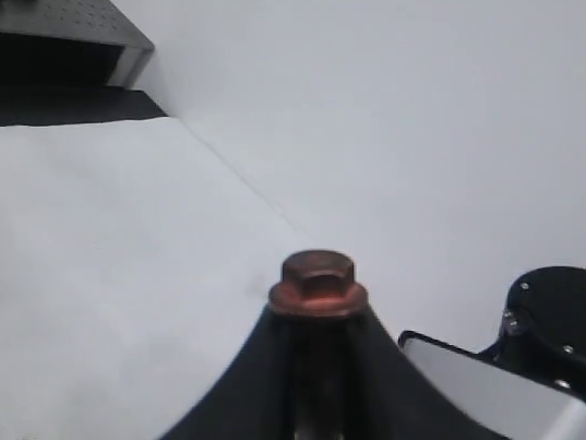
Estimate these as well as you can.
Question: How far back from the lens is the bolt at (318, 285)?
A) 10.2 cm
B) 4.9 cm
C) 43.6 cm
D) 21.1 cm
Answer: A)

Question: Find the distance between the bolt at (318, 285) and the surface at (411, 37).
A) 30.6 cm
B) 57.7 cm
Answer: B)

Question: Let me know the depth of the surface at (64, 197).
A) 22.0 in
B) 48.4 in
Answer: A)

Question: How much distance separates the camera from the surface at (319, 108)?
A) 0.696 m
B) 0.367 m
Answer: A)

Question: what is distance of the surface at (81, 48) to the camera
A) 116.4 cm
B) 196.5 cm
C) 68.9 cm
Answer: C)

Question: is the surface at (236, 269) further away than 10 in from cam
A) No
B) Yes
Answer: B)

